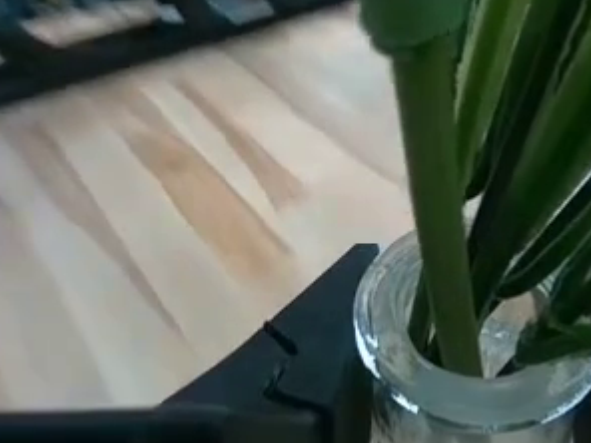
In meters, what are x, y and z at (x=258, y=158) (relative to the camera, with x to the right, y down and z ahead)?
(-0.028, -0.052, 0.538)

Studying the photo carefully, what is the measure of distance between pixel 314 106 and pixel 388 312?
0.519 metres

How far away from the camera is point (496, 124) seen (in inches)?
2.90

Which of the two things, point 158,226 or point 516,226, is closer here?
point 516,226

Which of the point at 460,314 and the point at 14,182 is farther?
the point at 14,182

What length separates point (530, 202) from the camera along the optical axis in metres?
0.074

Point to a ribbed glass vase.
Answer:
(476, 410)

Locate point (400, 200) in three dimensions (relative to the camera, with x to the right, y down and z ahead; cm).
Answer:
(7.8, -1.6, 47.7)

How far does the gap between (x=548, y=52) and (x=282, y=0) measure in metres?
0.707

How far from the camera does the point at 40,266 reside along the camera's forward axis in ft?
1.543

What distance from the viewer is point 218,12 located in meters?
0.709

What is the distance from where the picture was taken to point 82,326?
424 mm

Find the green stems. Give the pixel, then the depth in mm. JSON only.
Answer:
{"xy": [580, 154], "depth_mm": 68}

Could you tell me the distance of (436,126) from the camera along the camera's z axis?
0.204 ft

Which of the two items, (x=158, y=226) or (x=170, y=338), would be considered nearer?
(x=170, y=338)

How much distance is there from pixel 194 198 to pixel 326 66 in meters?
0.222

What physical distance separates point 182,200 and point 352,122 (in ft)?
0.525

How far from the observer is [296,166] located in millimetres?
526

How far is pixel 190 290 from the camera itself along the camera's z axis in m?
0.436
